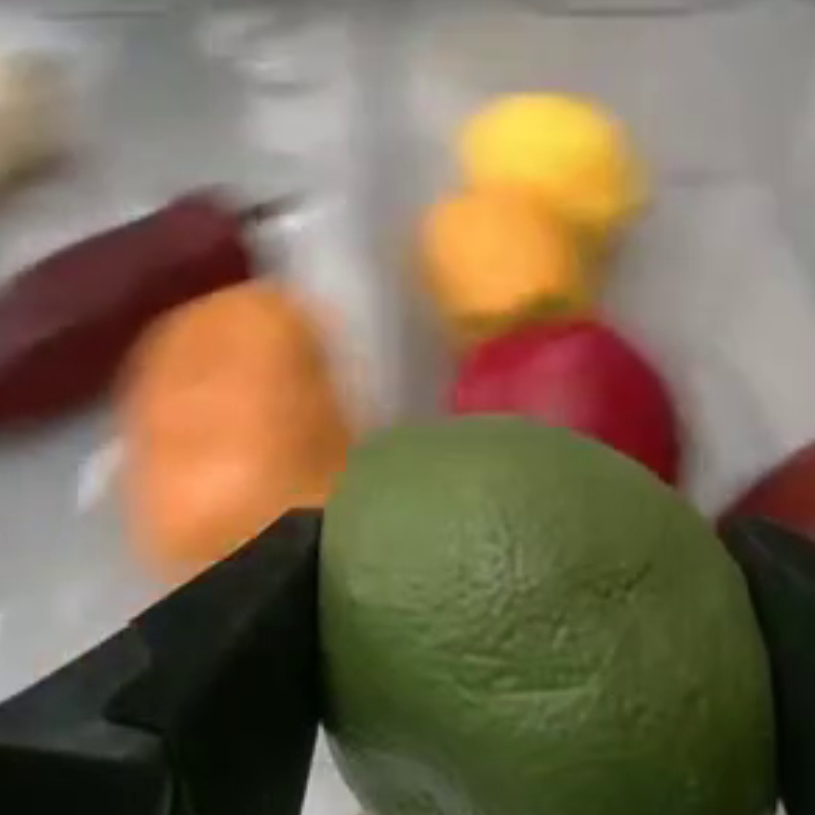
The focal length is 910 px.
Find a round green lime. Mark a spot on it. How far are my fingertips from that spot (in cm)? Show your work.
Where the fingertips would meet: at (528, 560), depth: about 11.0 cm
Round green lime: at (540, 651), depth: about 8.2 cm
Forward = object depth - fingertip depth = 8.2 - 11.0 = -2.8 cm
Right of the fingertips: about -0.1 cm
Down from the fingertips: about 0.4 cm
Straight-line distance = sqrt(forward^2 + right^2 + down^2) = sqrt((-2.8)^2 + (-0.1)^2 + 0.4^2) = 2.8 cm
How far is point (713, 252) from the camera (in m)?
0.34
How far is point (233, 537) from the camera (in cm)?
21.9
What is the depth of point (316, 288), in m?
0.33
